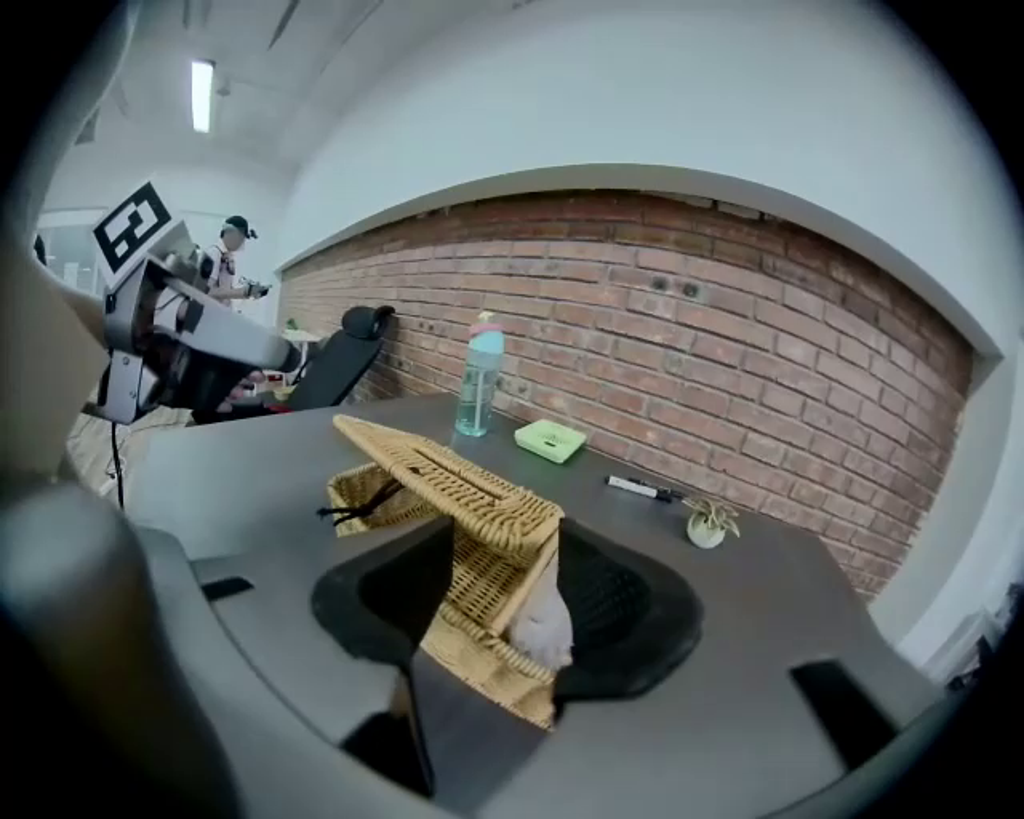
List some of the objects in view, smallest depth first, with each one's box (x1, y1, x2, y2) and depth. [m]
1. small potted plant: [683, 497, 739, 549]; 0.277 m
2. blue water bottle: [454, 312, 504, 437]; 0.511 m
3. green plastic box: [514, 421, 586, 464]; 0.532 m
4. black office chair: [192, 306, 395, 424]; 0.865 m

